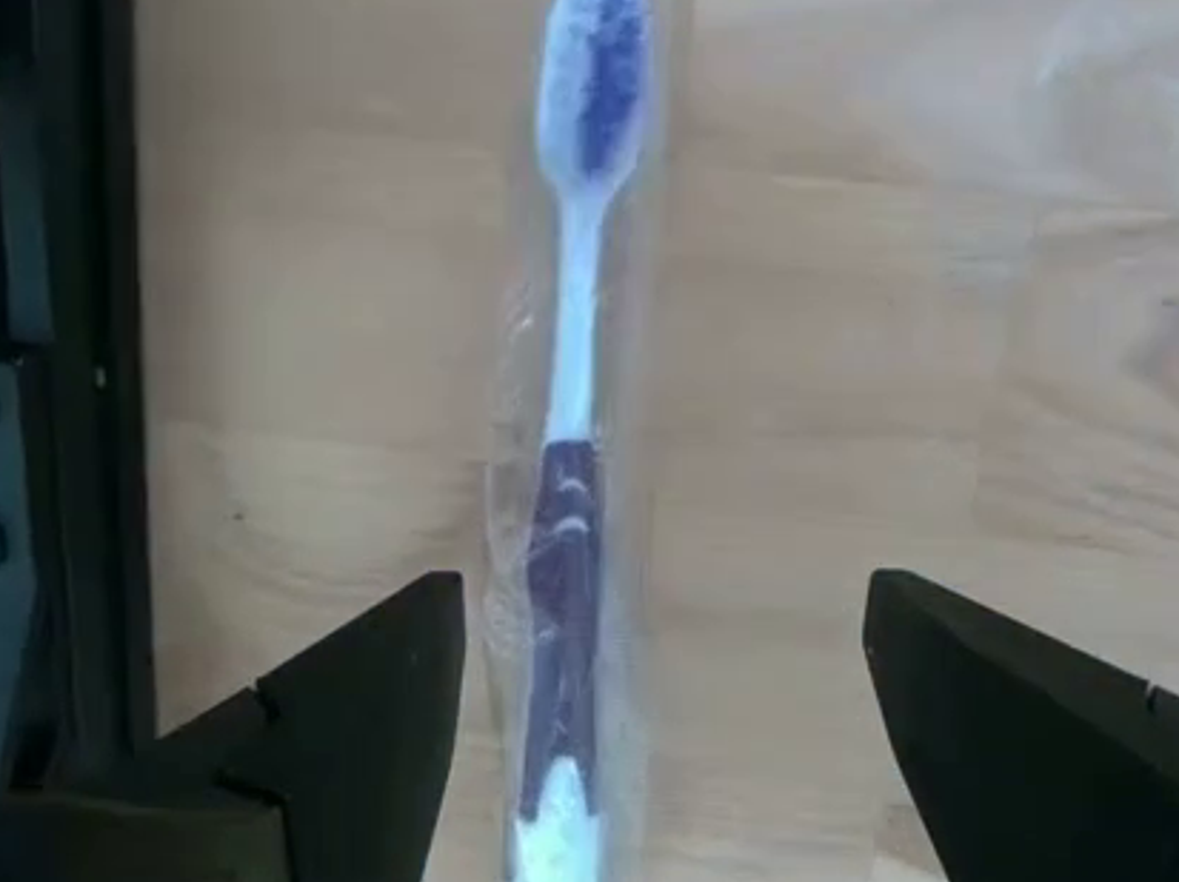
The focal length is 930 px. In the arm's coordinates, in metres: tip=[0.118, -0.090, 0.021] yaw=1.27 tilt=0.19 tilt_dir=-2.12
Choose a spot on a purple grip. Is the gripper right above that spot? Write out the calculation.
Purple grip: pixel (563, 460)
Going straight down, the gripper lands at: (686, 495)
Offset right in the picture ≈ -0.019 m
Offset up in the picture ≈ 0.005 m
Picture right, in the arm's axes = (cos(yaw), sin(yaw)) = (cos(1.27), sin(1.27)) = (0.296, 0.955)
Picture up, in the arm's axes = (-sin(yaw), cos(yaw)) = (-0.955, 0.296)
Move = offset right * picture right + offset up * picture up = -0.019 * (0.296, 0.955) + 0.005 * (-0.955, 0.296) = (-0.010, -0.017) m
Goal = tip + move = (0.118, -0.090) + (-0.010, -0.017) = (0.108, -0.107) m
Length of the move = sqrt((-0.010)^2 + (-0.017)^2) = 0.01972 m
Lined up (within 0.02 m)? 0.01972 < 0.02, so yes
